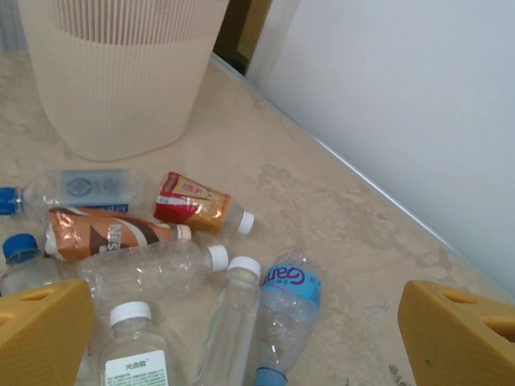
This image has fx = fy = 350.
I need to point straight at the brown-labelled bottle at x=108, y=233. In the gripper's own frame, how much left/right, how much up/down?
left 15.3cm; down 16.2cm
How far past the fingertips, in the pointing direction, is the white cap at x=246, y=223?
31.8cm
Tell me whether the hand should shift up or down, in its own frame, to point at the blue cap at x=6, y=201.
down
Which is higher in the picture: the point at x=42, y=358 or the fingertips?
the fingertips
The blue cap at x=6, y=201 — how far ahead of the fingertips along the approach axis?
26.0cm
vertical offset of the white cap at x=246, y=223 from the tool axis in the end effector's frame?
down 20.2cm
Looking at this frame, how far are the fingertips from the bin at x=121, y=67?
38.2cm
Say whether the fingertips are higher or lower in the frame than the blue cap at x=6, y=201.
lower
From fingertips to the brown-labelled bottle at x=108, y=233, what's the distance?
32.8cm
